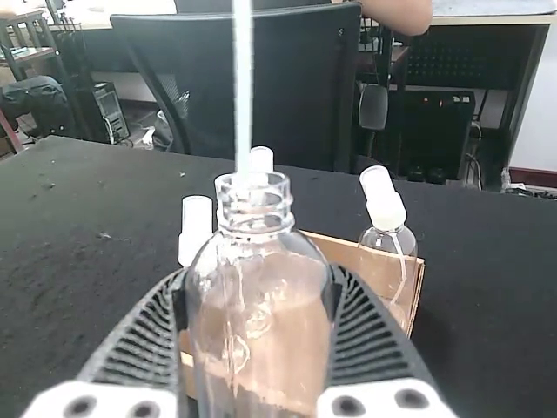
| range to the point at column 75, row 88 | 216 centimetres |
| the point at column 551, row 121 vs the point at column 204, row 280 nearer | the point at column 204, row 280 |
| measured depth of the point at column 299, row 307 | 11 centimetres |
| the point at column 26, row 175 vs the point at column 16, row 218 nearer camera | the point at column 16, row 218 |
